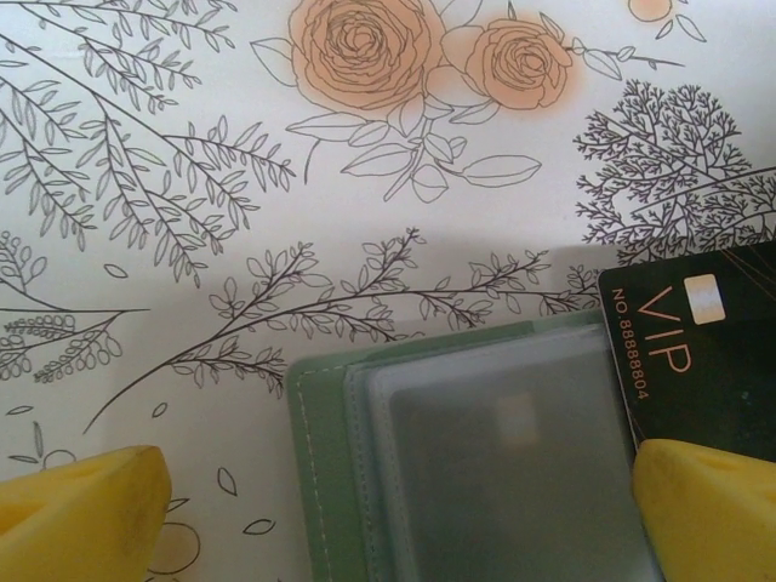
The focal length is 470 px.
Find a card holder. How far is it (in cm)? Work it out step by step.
Pixel: (462, 457)
Opposite edges: (302, 492), (631, 445)
Apparent span = √((631 − 302)² + (492 − 445)²) = 332 px
Actual span ≈ 7.3 cm
Distance = focal length × actual span ÷ apparent span = 470 × 7.3 ÷ 332 = 10.3 cm
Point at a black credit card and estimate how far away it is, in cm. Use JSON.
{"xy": [691, 320], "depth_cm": 10.6}
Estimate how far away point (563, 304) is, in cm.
11.6
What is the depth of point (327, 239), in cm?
11.4
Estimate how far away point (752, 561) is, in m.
0.065
